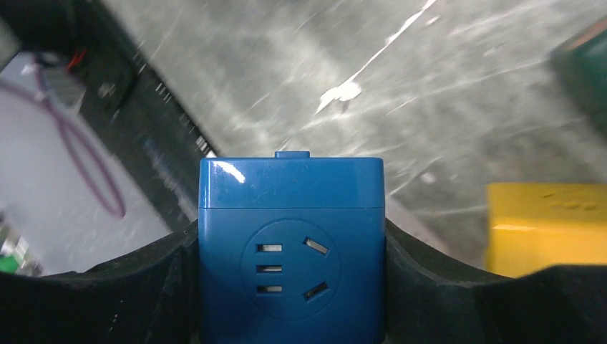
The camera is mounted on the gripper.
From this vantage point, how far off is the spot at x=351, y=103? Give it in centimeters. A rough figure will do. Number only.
22
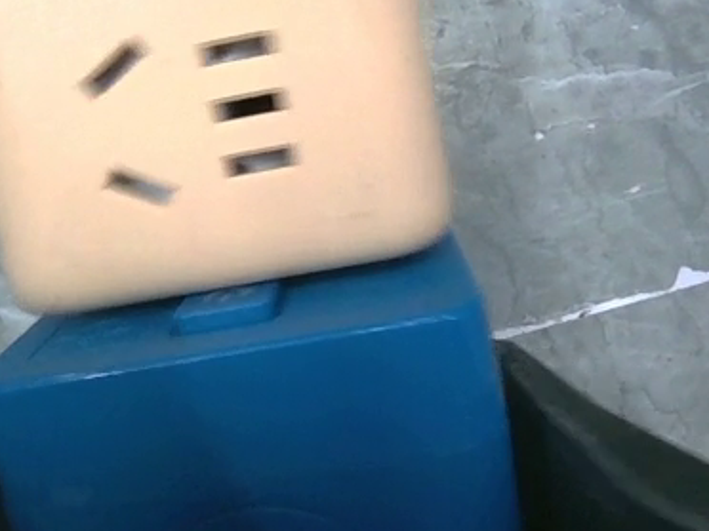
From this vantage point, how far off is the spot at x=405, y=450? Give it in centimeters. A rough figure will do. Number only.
9
